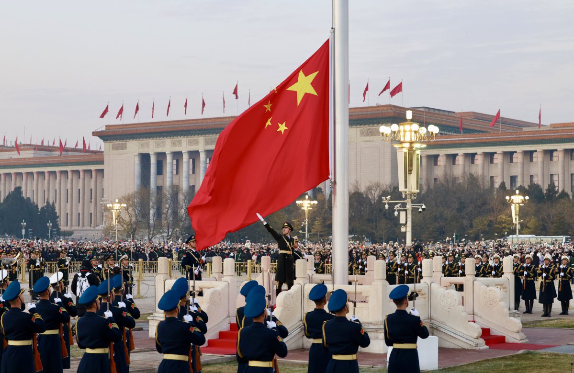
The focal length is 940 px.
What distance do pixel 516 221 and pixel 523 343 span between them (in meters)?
41.5

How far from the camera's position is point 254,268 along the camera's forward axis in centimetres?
4319

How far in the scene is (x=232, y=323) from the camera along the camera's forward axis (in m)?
17.8

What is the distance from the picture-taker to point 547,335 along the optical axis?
63.6ft

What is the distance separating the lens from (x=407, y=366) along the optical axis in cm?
1075

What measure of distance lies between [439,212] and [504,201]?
5935mm

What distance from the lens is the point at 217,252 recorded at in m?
51.1

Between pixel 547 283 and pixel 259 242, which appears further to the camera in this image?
pixel 259 242

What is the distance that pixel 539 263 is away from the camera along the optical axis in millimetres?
37281

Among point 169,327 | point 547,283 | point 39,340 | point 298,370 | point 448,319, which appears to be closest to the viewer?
point 169,327

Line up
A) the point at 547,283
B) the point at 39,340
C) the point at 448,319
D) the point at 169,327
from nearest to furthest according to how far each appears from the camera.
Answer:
the point at 169,327, the point at 39,340, the point at 448,319, the point at 547,283

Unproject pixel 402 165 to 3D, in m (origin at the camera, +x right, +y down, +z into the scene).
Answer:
(3.28, -0.60, 26.70)

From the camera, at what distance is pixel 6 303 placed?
40.7 feet

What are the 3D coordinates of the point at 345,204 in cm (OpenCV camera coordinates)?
(96, 30, 1549)

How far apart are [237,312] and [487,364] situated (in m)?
5.08

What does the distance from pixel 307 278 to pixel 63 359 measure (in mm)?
7085

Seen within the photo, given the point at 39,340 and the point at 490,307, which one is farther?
the point at 490,307

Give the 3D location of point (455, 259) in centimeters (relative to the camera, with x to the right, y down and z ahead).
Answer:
(485, 210, 2711)

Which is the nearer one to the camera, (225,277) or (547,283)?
(225,277)

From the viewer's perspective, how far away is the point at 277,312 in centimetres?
1611

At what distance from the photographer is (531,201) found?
7838 centimetres

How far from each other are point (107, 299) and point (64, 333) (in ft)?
11.3

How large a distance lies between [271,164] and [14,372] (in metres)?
5.65
